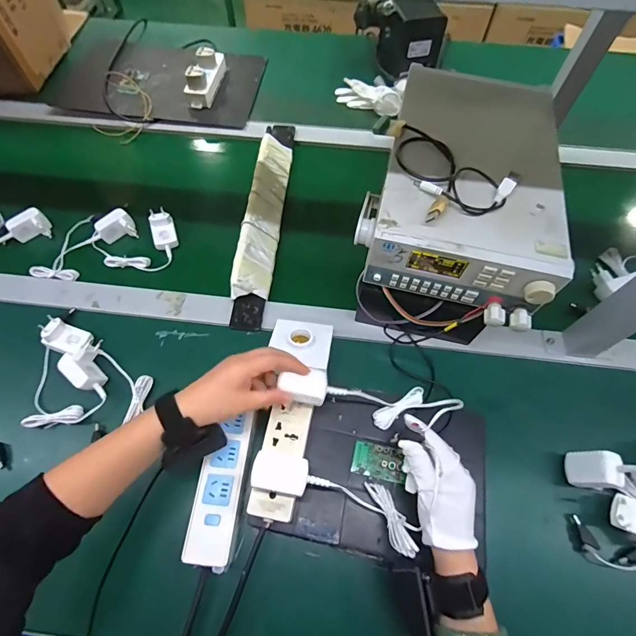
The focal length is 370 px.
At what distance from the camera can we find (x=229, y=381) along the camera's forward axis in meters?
0.399

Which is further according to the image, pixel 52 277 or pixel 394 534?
pixel 52 277

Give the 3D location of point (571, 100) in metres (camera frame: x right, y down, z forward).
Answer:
(0.449, -0.386, 0.657)

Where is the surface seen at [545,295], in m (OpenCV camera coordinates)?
(0.249, -0.025, 0.406)

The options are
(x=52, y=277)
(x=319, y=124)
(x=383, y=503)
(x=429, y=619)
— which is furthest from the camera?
(x=319, y=124)

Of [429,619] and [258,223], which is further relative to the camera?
[258,223]

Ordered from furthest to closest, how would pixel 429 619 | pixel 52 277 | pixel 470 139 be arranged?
pixel 52 277 → pixel 470 139 → pixel 429 619

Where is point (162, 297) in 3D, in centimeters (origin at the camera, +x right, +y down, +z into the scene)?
(-25.5, -3.5, 60.9)

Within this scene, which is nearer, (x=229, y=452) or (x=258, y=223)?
(x=229, y=452)

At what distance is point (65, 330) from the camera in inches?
21.46

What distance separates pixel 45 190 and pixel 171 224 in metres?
0.430

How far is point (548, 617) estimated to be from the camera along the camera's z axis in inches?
18.08

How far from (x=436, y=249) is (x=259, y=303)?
301mm

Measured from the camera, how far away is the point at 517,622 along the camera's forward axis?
0.489m

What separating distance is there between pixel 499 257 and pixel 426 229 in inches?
3.32

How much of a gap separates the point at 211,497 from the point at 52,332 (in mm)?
333

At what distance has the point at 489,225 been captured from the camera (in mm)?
421

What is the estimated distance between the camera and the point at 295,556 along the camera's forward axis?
44.0 centimetres

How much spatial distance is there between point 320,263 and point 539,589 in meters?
0.586

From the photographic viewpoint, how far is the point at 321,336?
0.540 metres

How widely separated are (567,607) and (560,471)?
153 mm

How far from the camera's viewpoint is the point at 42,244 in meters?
0.675

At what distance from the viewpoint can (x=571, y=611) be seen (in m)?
0.441
